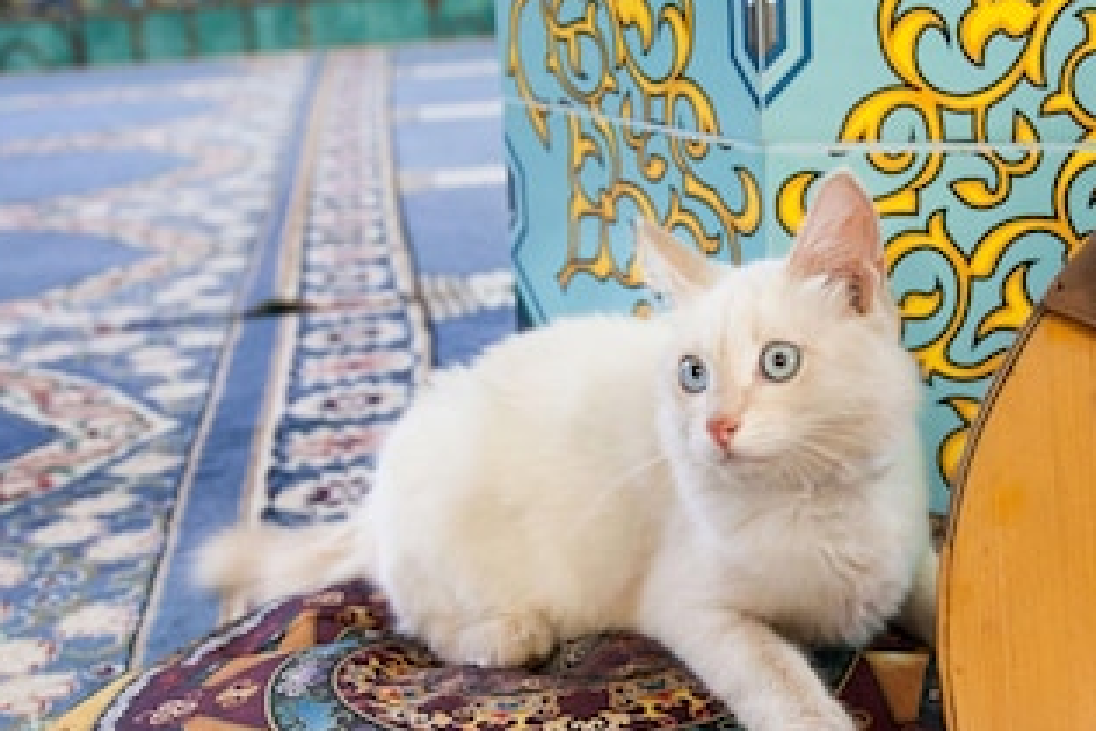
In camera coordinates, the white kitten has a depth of 4.7 feet.
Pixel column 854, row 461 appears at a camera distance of 4.4 feet.
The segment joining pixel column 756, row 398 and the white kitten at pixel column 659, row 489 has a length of 0.6 feet.
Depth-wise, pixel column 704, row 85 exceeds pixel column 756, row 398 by 0.8 feet.
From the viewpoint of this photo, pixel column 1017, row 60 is 4.8 feet away.
